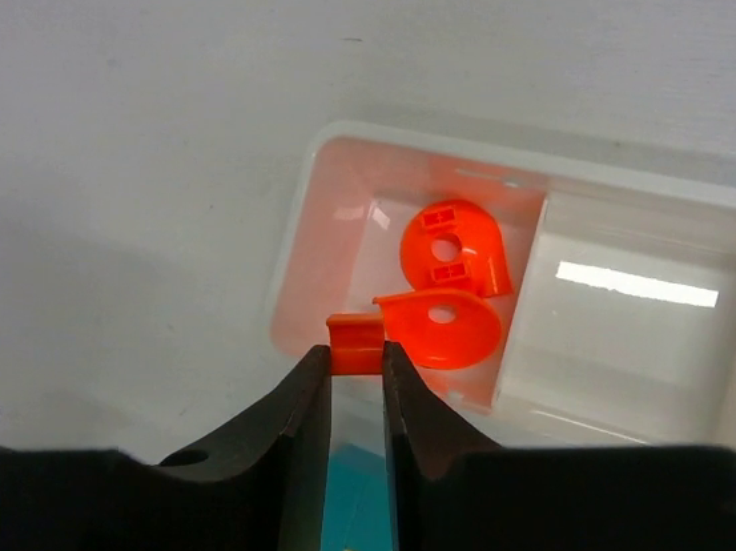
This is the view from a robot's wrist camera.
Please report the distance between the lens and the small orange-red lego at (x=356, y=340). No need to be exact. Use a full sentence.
From the viewpoint of this photo, the small orange-red lego at (x=356, y=340) is 149 mm away.

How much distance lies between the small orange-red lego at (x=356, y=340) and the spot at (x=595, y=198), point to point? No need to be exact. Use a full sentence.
distance from the small orange-red lego at (x=356, y=340) to the spot at (x=595, y=198) is roughly 103 mm

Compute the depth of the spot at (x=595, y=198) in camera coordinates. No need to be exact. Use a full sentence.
The image puts the spot at (x=595, y=198) at a depth of 187 mm.

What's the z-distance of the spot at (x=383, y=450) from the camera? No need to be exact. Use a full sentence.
The camera sees the spot at (x=383, y=450) at a depth of 247 mm.

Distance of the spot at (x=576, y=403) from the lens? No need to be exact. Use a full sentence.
Seen from the camera, the spot at (x=576, y=403) lies at a depth of 222 mm.

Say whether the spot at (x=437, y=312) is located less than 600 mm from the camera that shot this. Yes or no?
Yes

